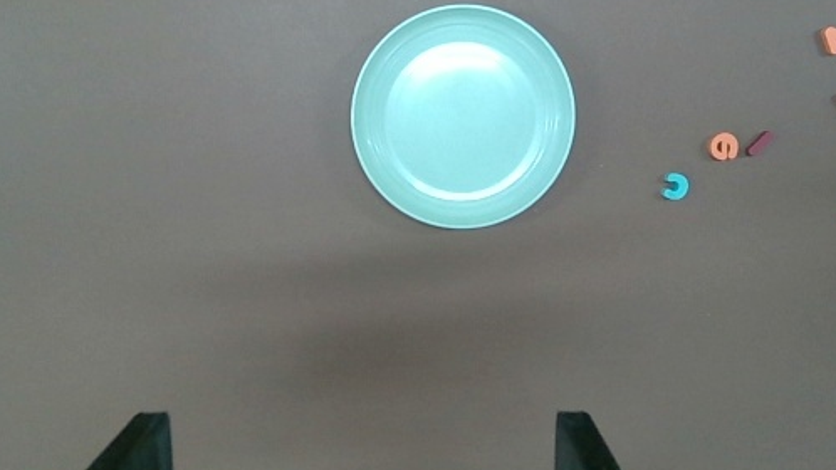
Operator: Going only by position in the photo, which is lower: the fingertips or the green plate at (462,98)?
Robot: the fingertips
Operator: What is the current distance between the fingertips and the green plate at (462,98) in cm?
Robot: 45.0
